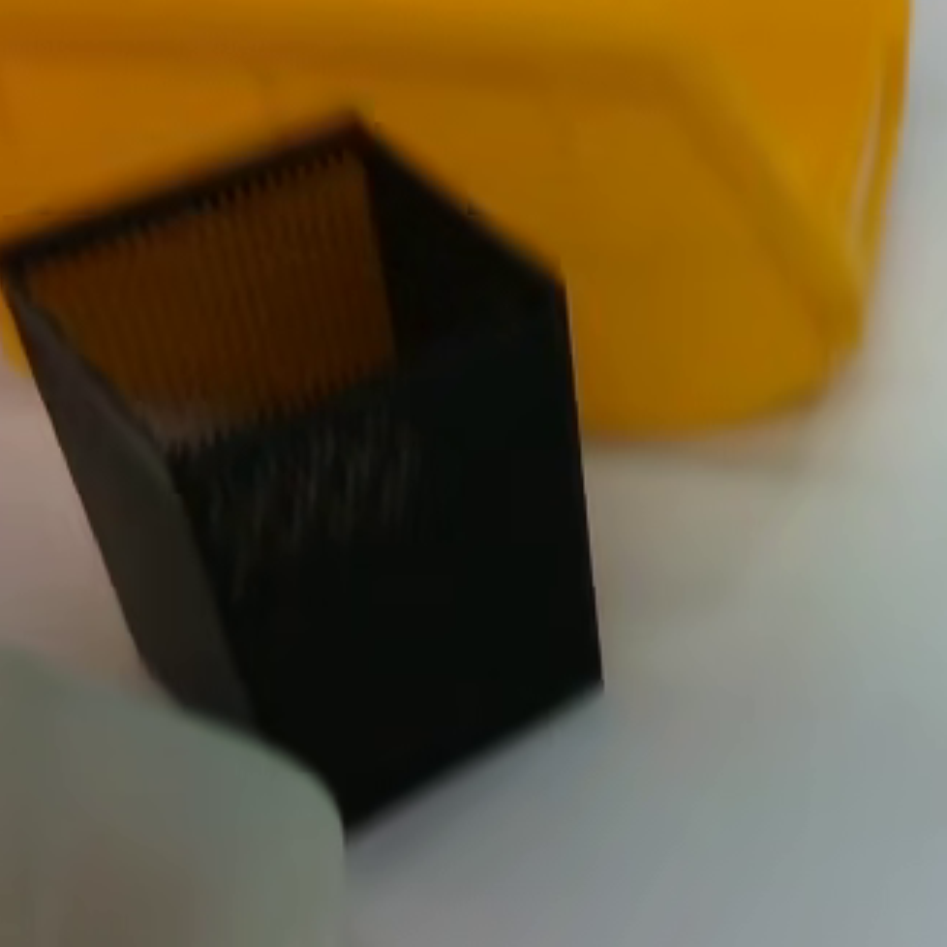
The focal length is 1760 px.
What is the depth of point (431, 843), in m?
0.34
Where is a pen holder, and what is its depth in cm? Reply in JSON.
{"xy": [329, 469], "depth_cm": 28.0}
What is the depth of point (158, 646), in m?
0.34
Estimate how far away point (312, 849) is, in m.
0.28
